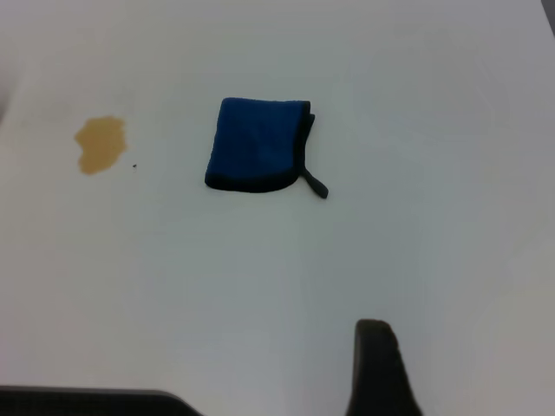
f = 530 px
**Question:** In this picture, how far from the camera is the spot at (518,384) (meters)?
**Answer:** Maybe 0.452 m.

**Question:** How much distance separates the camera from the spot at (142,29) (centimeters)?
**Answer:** The spot at (142,29) sits about 71.0 cm away.

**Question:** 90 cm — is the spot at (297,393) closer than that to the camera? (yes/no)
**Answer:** yes

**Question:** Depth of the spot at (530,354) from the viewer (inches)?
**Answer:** Roughly 18.3 in.

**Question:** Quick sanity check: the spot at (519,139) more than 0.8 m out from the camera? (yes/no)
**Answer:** no

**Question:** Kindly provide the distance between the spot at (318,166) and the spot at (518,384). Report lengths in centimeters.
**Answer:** 28.3 cm

